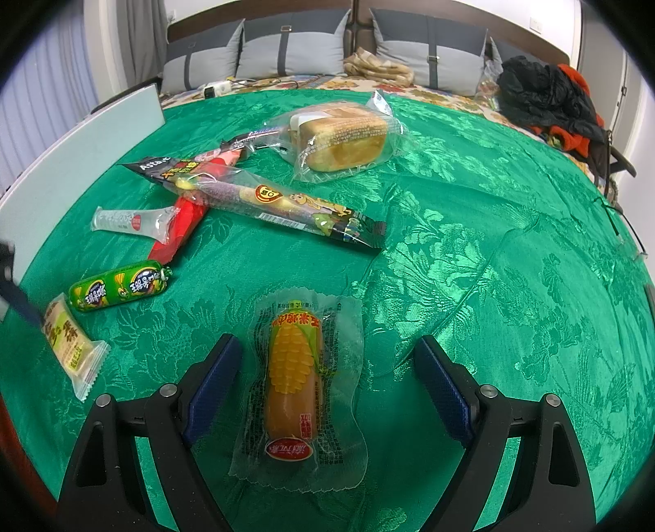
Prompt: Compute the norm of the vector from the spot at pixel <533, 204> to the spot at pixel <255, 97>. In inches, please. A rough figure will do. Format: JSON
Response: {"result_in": 21}

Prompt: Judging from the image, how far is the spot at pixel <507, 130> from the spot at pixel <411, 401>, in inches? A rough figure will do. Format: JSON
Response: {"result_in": 22}

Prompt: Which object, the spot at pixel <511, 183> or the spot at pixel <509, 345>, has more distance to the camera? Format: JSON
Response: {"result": "spot at pixel <511, 183>"}

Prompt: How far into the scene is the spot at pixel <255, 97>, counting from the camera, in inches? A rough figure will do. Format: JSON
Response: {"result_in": 17}

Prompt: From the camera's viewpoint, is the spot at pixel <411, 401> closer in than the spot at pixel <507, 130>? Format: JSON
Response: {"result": true}

